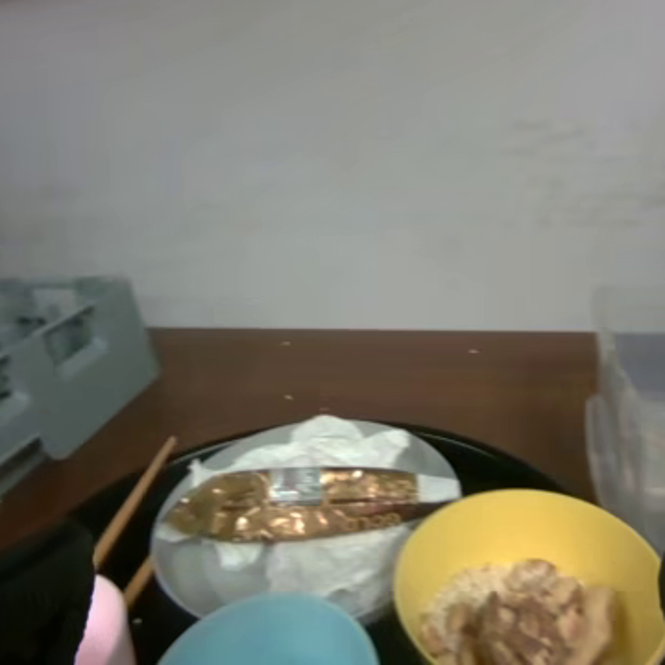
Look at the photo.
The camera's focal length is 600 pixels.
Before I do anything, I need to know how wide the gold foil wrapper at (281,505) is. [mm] 40mm.
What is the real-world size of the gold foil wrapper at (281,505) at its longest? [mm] 144mm.
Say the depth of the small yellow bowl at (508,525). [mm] 313mm.
